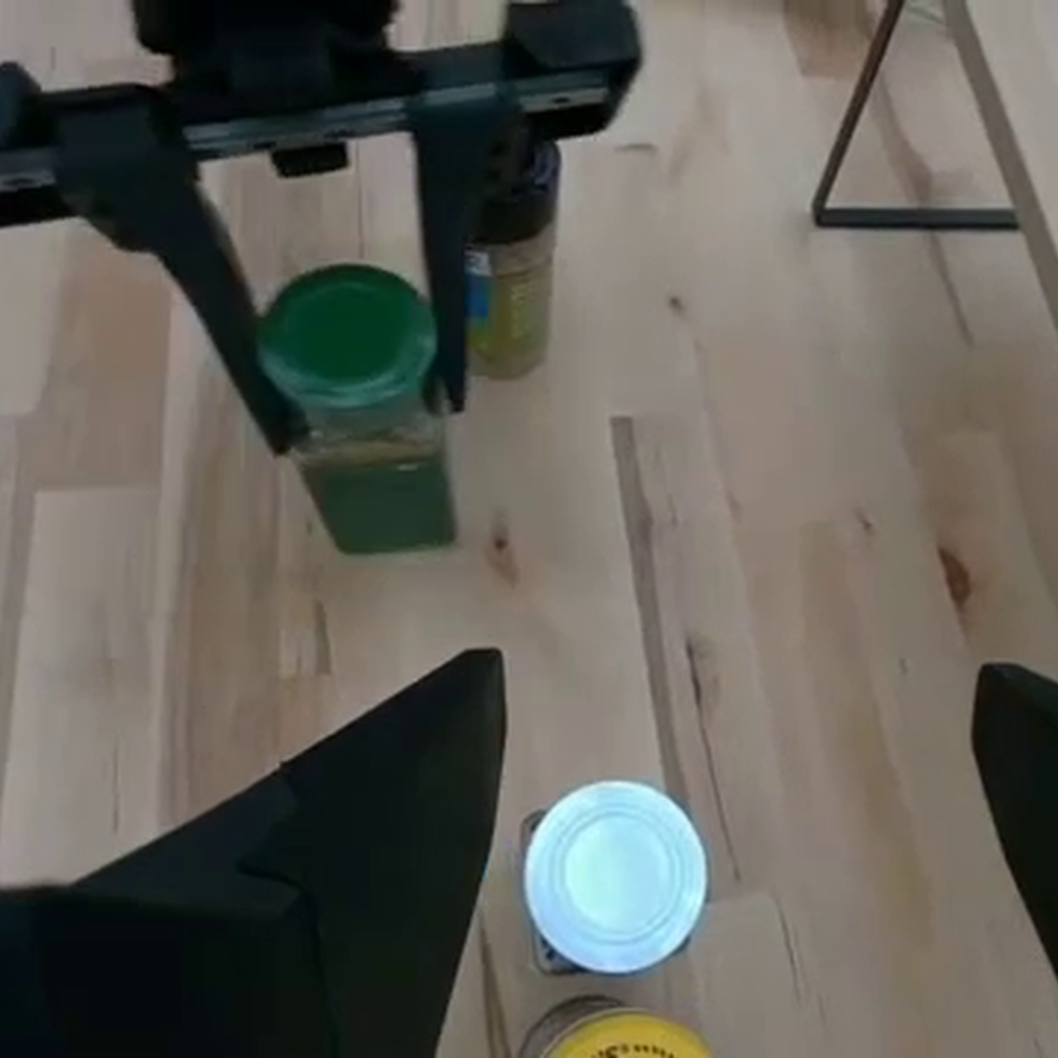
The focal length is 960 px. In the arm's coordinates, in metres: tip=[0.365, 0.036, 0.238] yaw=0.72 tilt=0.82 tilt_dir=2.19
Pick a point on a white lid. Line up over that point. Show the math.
White lid: at (615, 880)
Going straight down, the gripper lands at: (635, 862)
Offset right in the image ≈ -0.005 m
Offset up in the image ≈ -0.005 m
Image right, in the arm's axes = (cos(yaw), sin(yaw)) = (cos(0.72), sin(0.72)) = (0.752, 0.659)
Image up, in the arm's axes = (-sin(yaw), cos(yaw)) = (-0.659, 0.752)
Move = offset right × image right + offset up × image up = -0.005 × (0.752, 0.659) + (-0.005) × (-0.659, 0.752) = (0.000, -0.007) m
Target = tip + move = (0.365, 0.036) + (0.000, -0.007) = (0.365, 0.029) m
Distance to move = √(0.000² + (-0.007)²) = 0.007 m
Lined up before the move (within 0.02 m)? 0.007 < 0.02, so yes
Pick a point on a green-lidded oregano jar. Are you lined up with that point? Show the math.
Green-lidded oregano jar: at (348, 333)
Going straight down, the gripper lands at: (635, 862)
Offset right in the image ≈ -0.080 m
Offset up in the image ≈ 0.124 m
Image right, in the arm's axes = (cos(yaw), sin(yaw)) = (cos(0.72), sin(0.72)) = (0.752, 0.659)
Image up, in the arm's axes = (-sin(yaw), cos(yaw)) = (-0.659, 0.752)
Move = offset right × image right + offset up × image up = -0.080 × (0.752, 0.659) + 0.124 × (-0.659, 0.752) = (-0.142, 0.041) m
Target = tip + move = (0.365, 0.036) + (-0.142, 0.041) = (0.223, 0.077) m
Distance to move = √((-0.142)² + 0.041²) = 0.148 m
Lined up (within 0.02 m)? 0.148 ≥ 0.02, so no
